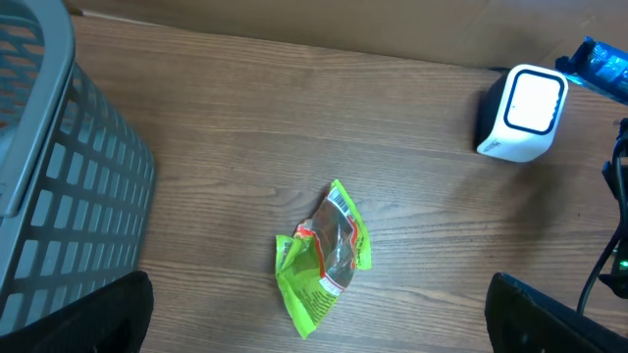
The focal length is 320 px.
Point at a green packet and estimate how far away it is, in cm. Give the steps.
Position in the image: (324, 253)
Edge pixels: (282, 295), (361, 219)
Apparent size = sqrt((361 - 282)^2 + (295 - 219)^2) = 110 px
True size: about 14.5 cm
Depth = focal length * true size / apparent size = 320 * 14.5 / 110 = 42.2 cm
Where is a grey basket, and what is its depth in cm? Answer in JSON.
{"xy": [77, 163], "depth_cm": 27.4}
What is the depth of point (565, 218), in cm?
49.4
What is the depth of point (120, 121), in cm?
35.2
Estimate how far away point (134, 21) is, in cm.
54.4
